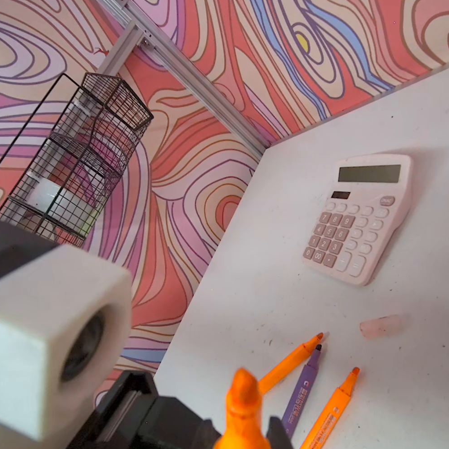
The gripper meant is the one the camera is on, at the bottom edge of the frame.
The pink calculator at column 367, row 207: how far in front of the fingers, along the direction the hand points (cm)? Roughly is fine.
29 cm
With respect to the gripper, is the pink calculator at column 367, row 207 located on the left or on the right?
right
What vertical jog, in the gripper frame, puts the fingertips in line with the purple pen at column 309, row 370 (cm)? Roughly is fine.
16 cm down
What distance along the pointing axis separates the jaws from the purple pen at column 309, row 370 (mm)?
185 mm
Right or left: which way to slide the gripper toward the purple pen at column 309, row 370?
right
